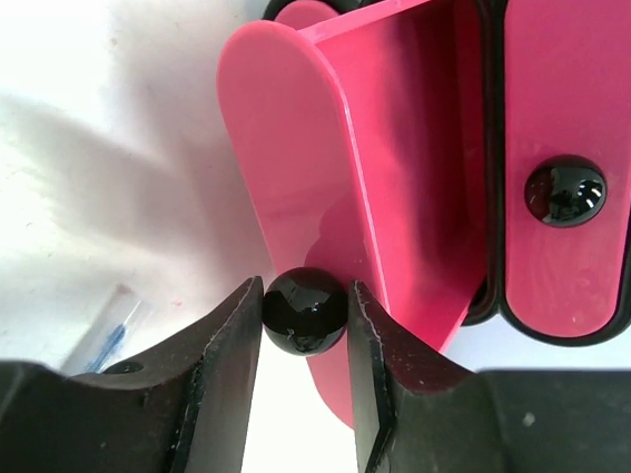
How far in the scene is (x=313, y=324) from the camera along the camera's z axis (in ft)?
0.461

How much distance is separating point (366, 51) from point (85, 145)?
0.403 feet

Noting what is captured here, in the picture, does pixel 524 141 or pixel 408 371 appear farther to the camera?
pixel 524 141

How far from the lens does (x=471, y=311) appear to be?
25.2 centimetres

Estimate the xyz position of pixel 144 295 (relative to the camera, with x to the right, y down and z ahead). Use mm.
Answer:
(-74, 26, 189)

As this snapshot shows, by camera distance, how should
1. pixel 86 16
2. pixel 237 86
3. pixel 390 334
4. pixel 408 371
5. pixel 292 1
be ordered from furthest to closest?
pixel 292 1 → pixel 86 16 → pixel 237 86 → pixel 390 334 → pixel 408 371

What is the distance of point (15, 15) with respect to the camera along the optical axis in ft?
0.457

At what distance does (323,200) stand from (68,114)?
97 millimetres

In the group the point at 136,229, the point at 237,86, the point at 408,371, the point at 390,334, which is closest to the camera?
the point at 408,371

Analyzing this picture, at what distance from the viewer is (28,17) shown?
142 mm

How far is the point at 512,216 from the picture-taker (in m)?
0.209

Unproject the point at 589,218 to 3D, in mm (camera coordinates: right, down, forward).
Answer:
(113, -7, 176)

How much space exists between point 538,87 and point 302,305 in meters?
0.132

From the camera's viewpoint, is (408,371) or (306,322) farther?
(306,322)

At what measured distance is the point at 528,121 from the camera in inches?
7.28

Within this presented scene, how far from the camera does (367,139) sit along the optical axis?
205 mm

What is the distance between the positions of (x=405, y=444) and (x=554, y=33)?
6.79 inches

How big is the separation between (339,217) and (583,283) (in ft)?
0.470

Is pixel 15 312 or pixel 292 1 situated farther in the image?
pixel 292 1

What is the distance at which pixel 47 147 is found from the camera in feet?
0.494

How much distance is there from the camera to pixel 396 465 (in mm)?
63

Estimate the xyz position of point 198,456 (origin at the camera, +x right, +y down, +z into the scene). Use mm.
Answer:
(-18, 35, 68)

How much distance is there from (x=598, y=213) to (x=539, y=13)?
0.082 meters
